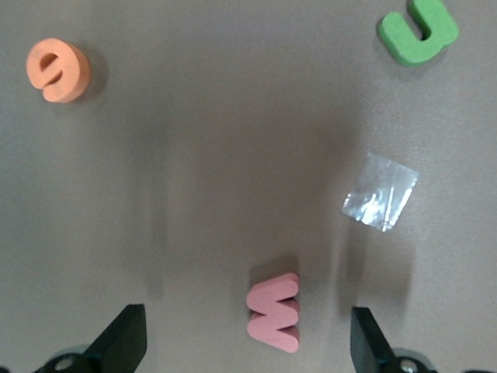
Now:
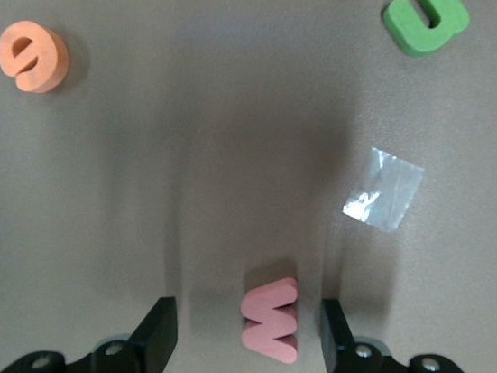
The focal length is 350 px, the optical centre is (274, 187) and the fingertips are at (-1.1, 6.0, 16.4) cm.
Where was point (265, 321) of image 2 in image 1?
[269, 313]
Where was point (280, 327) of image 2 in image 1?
[283, 319]
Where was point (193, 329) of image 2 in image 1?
[203, 320]
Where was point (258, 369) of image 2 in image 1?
[262, 358]
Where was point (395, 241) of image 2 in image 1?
[391, 239]
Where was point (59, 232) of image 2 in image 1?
[81, 230]
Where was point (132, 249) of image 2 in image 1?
[146, 246]
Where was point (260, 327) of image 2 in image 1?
[264, 318]
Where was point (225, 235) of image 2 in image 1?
[232, 232]
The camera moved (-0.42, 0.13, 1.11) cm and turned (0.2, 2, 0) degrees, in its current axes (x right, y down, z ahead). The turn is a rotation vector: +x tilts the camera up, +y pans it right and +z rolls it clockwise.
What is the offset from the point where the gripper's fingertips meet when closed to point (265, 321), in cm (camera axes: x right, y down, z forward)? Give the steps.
Same point in image 1: (269, 313)
Lens distortion: small
With the camera's turn undone = (269, 313) rotated by (-0.2, -2, 0) degrees = (257, 315)
Parallax in x = 257 - 265 = -8 px, too small to triangulate
Depth: about 14.9 cm
Right of the camera = (x - centre x) * depth / focal length = (265 - 274) * 14.9 / 350 = -0.4 cm
Down from the camera = (y - centre y) * depth / focal length = (321 - 187) * 14.9 / 350 = 5.7 cm
Offset = (right, down, depth) - fingertips = (-0.4, 5.7, 14.9) - (-1.1, 6.0, 16.4) = (0.7, -0.3, -1.5) cm
Between the fingers? yes
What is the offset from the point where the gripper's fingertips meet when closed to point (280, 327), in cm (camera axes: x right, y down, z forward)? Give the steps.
Same point in image 1: (283, 319)
Lens distortion: small
With the camera's turn undone = (283, 319) rotated by (-0.2, -2, 0) degrees = (271, 320)
Parallax in x = 271 - 280 = -9 px, too small to triangulate
Depth: about 14.9 cm
Right of the camera = (x - centre x) * depth / focal length = (280 - 274) * 14.9 / 350 = 0.3 cm
Down from the camera = (y - centre y) * depth / focal length = (327 - 187) * 14.9 / 350 = 6.0 cm
Offset = (right, down, depth) - fingertips = (0.3, 6.0, 14.9) - (-1.1, 6.0, 16.4) = (1.4, 0.0, -1.5) cm
Between the fingers? yes
